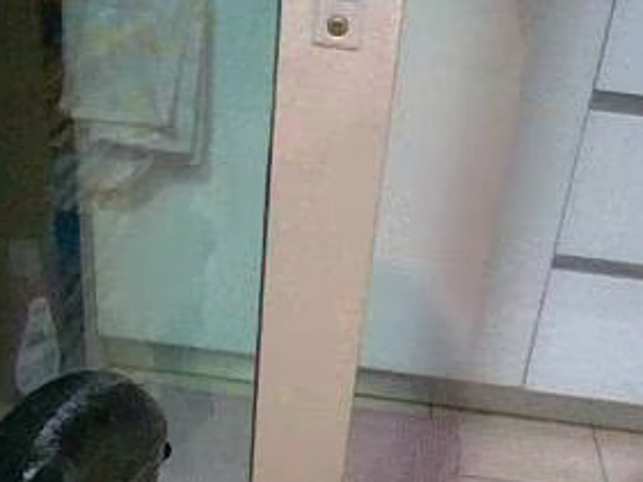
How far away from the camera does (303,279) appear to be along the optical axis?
0.491 m

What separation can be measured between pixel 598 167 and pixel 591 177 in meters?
0.013

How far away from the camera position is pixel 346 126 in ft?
1.488

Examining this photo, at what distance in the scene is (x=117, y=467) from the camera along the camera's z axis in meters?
0.085

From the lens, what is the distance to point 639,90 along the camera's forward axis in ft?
3.448

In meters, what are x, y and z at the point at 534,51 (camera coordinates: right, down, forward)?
(0.235, -0.208, 1.051)

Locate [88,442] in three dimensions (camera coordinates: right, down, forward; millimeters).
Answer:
(-20, 18, 81)

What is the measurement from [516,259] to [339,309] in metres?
0.706

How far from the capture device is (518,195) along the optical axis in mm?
1127

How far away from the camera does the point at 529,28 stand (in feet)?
3.417

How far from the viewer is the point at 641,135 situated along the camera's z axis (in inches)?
42.31

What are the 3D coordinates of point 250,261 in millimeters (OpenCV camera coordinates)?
(-38, 11, 504)

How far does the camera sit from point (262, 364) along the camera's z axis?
51.4 cm

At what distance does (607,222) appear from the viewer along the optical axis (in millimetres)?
1127
